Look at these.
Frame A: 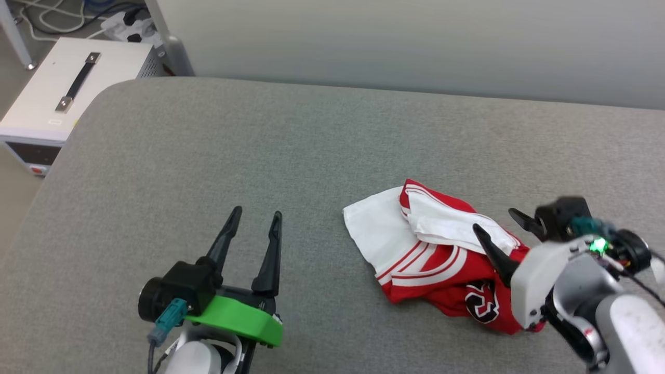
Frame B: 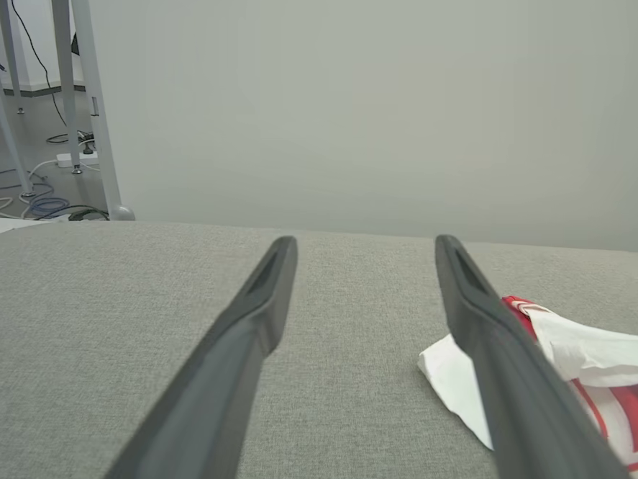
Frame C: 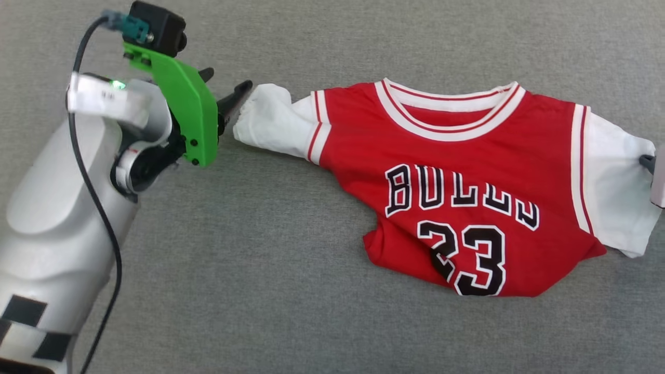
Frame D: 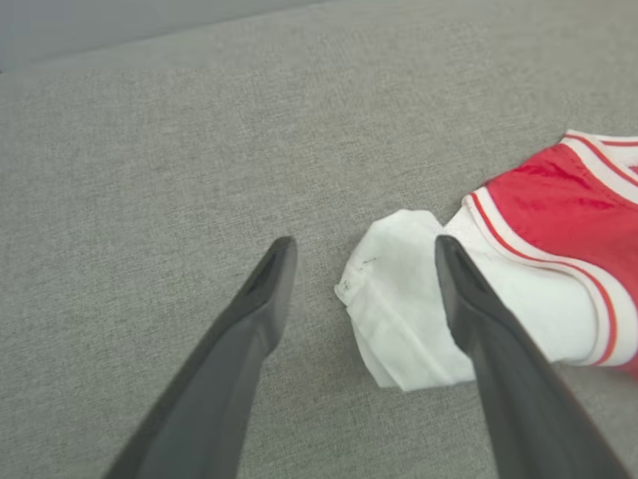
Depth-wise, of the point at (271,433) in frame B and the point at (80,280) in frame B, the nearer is the point at (271,433) in frame B.
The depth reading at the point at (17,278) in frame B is 35.5 cm.
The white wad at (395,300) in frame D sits 15.3 cm from the camera.
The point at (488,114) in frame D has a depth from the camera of 21.1 cm.
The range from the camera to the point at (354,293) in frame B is 35.4 cm.
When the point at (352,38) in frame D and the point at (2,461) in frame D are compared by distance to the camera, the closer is the point at (2,461) in frame D.
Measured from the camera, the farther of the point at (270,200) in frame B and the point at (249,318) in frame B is the point at (270,200) in frame B.
